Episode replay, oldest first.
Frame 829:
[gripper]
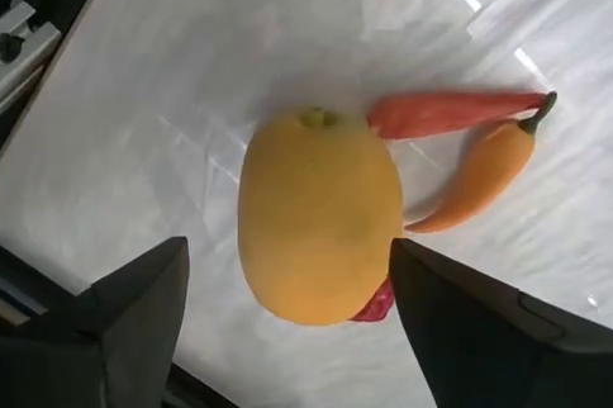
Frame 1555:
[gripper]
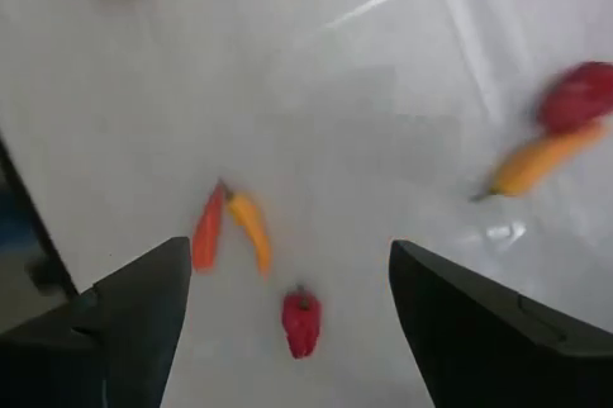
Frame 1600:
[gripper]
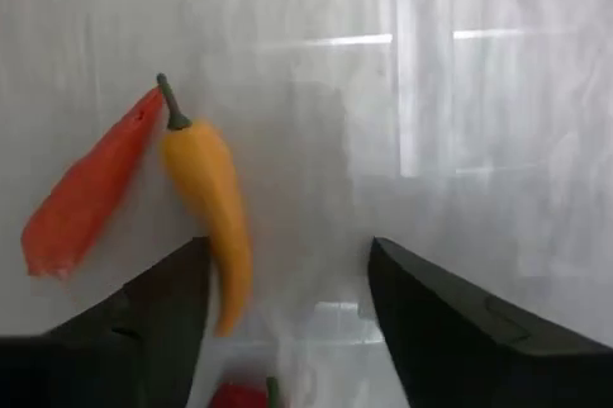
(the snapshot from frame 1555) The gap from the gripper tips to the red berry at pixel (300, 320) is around 14.6 centimeters.
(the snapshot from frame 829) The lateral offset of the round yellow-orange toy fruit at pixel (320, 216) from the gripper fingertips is 0.7 centimeters to the right.
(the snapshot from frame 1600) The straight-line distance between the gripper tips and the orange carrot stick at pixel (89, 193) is 5.4 centimeters.
